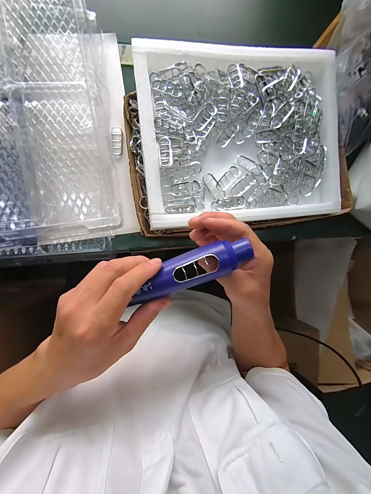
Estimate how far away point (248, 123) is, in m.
0.333
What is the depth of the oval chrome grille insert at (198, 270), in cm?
21.4
